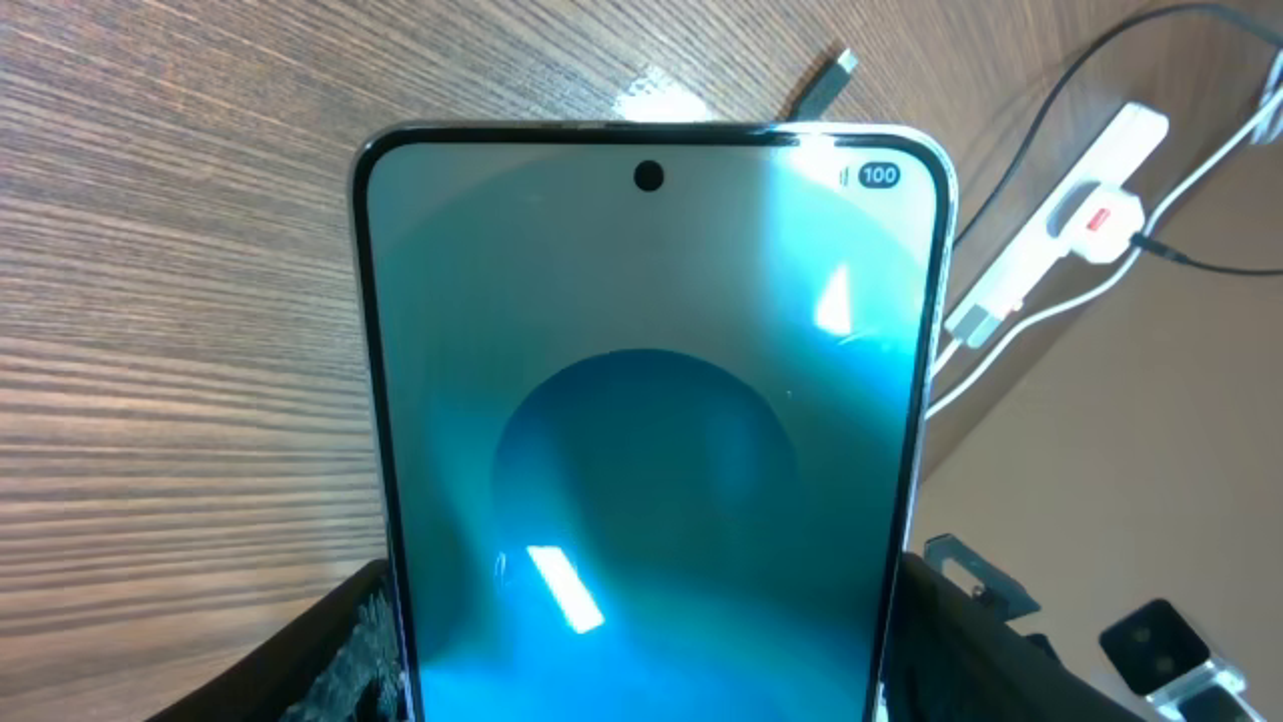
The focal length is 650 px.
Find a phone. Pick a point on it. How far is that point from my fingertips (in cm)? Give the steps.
Where the fingertips would meet: pixel (636, 592), depth: about 9.5 cm
Phone: pixel (652, 287), depth: about 7.8 cm
Ahead = object depth - fingertip depth = 7.8 - 9.5 = -1.7 cm
Right of the fingertips: about 0.2 cm
Down from the fingertips: about -4.3 cm
Distance = sqrt(ahead^2 + right^2 + down^2) = sqrt((-1.7)^2 + 0.2^2 + (-4.3)^2) = 4.6 cm
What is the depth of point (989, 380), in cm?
76.3
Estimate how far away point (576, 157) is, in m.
0.073
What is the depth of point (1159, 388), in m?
0.778
